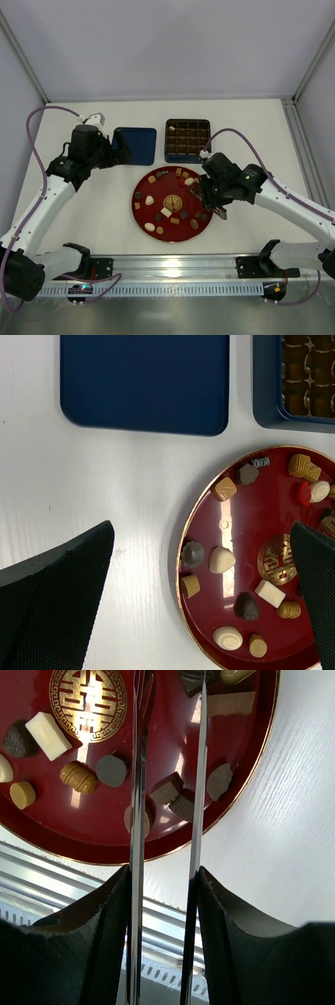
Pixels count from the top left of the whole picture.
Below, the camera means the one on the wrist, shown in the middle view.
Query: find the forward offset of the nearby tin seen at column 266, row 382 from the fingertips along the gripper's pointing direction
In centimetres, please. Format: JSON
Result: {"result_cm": 24.2}
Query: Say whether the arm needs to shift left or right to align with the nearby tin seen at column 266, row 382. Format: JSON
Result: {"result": "right"}
